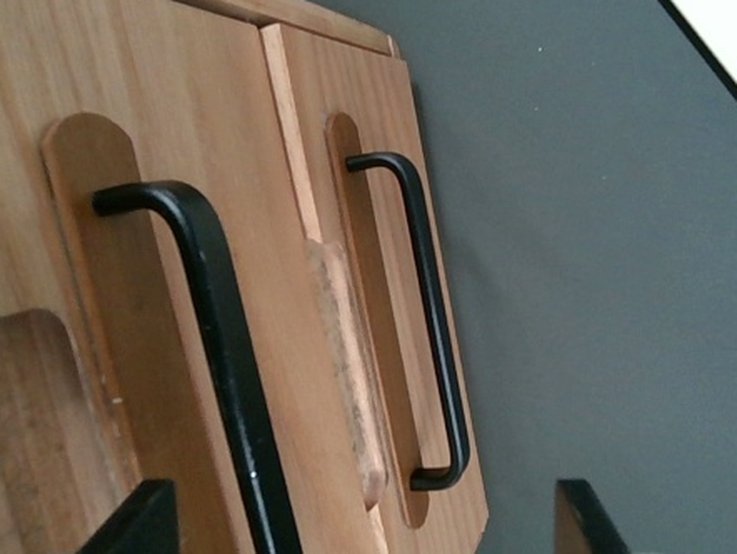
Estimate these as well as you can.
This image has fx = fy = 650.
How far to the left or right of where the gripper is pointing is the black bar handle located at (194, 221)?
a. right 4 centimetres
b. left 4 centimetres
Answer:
b.
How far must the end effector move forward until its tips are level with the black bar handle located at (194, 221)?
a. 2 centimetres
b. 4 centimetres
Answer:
a.
